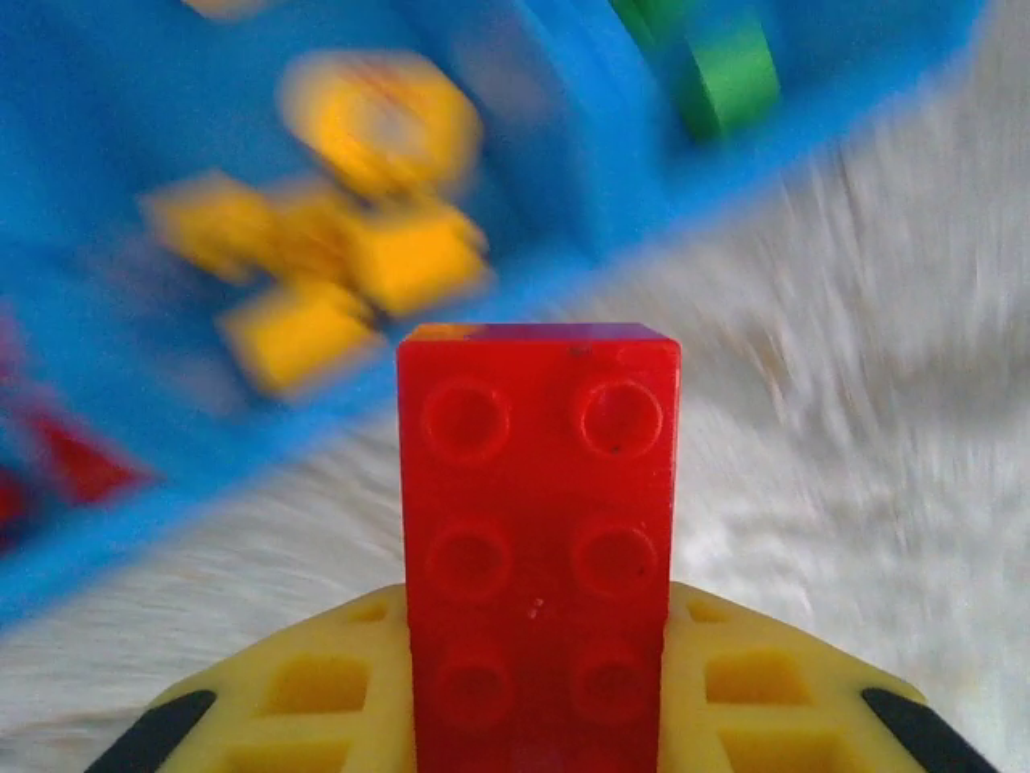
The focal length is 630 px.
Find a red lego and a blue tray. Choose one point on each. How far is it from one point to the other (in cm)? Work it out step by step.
Red lego: at (538, 427), depth ≈ 6.4 cm
Blue tray: at (131, 97), depth ≈ 26.5 cm
Difference across the image ≈ 21.1 cm
Depth difference = 26.5 - 6.4 = 20.1 cm
Total distance = √(difference across the image² + depth difference²) = √(21.1² + 20.1²) = 29.1 cm
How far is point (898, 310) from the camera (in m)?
0.284
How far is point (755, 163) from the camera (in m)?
0.228
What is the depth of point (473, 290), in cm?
24.1
